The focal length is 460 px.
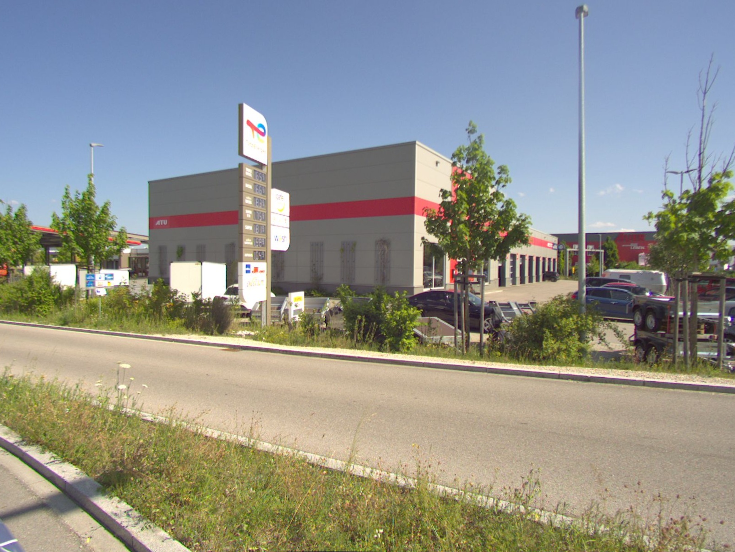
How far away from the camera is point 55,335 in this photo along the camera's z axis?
1275 cm

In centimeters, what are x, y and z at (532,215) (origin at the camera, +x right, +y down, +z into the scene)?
(367, -132, 1056)

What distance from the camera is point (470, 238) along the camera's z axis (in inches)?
417

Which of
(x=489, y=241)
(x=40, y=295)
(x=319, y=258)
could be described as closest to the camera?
(x=489, y=241)

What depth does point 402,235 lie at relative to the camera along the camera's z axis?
26798mm

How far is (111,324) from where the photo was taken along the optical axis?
535 inches

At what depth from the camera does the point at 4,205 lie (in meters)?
21.4

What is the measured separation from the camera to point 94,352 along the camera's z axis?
976cm

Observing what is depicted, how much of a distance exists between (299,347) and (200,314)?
15.4ft

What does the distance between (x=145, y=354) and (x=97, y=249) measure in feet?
35.4

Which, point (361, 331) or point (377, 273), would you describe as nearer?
point (361, 331)

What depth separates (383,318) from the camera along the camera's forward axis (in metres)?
12.3

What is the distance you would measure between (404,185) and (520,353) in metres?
18.1

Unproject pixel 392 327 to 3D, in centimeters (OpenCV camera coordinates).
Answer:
(58, 117, 1084)

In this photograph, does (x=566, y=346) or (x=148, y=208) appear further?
(x=148, y=208)

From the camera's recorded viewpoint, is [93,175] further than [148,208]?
No

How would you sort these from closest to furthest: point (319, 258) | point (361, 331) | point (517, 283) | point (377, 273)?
1. point (361, 331)
2. point (377, 273)
3. point (319, 258)
4. point (517, 283)

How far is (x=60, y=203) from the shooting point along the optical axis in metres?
17.1

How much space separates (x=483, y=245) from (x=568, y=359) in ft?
12.2

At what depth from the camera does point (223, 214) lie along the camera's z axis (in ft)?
112

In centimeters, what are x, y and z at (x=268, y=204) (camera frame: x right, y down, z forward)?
(-297, -208, 1360)

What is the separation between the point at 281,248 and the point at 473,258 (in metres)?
6.19

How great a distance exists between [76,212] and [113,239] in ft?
5.87
